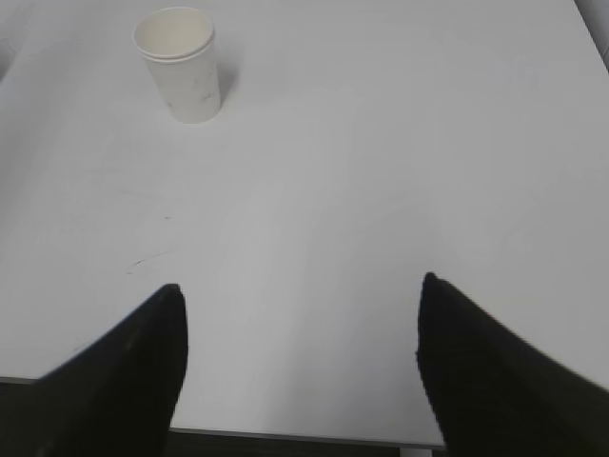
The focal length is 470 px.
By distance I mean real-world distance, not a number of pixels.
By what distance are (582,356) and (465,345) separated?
0.983 feet

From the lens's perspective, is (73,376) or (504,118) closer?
(73,376)

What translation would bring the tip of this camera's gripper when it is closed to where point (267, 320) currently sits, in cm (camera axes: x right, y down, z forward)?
(-2.8, 5.7, 23.1)

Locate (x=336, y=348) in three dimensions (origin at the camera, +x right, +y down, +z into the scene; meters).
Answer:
(0.021, 0.100, 0.338)

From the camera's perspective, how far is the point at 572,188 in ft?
1.362

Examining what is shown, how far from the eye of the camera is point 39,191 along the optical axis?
427mm

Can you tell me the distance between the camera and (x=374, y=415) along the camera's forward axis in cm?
31.2

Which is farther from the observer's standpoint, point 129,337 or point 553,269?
point 553,269

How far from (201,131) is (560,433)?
44.4cm

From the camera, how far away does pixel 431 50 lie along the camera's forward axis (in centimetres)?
53.2

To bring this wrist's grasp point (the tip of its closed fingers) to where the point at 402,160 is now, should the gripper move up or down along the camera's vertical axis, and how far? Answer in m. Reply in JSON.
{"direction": "up", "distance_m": 0.073}

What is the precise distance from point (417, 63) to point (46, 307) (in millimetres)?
431

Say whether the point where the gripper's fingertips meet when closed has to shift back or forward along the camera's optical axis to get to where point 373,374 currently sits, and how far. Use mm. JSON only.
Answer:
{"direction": "forward", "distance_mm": 206}

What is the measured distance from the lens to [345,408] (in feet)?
1.034

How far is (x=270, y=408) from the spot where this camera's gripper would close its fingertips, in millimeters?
224

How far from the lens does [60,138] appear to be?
0.465m

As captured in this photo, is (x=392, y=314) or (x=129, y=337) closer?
(x=129, y=337)

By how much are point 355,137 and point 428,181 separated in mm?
84

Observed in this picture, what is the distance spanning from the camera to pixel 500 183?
421 millimetres

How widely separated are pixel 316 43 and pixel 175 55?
20.0 cm

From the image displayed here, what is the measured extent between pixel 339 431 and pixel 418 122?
29.7 cm

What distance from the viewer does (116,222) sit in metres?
0.406

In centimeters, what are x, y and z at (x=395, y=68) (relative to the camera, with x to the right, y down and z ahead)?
(9.8, -15.8, 51.7)

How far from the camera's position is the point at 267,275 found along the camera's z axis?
37.3 centimetres

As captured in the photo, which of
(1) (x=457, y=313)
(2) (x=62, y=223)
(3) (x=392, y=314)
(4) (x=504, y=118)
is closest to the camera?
(1) (x=457, y=313)

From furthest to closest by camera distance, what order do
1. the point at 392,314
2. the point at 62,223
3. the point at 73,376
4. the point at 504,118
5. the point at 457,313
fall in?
the point at 504,118 → the point at 62,223 → the point at 392,314 → the point at 457,313 → the point at 73,376

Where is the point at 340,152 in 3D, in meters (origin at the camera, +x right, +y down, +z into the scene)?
(0.032, -0.056, 0.447)
